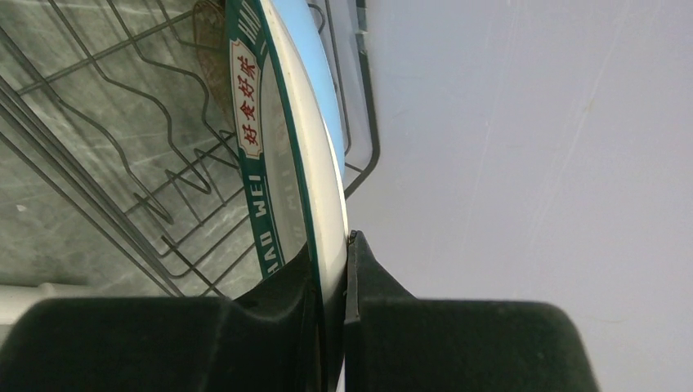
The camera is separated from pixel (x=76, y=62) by 239 mm.
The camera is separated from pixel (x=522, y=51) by 265 mm.
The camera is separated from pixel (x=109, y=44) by 251 mm.
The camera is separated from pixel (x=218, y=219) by 390 mm.
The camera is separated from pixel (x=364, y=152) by 409 mm.
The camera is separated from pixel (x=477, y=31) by 275 mm.
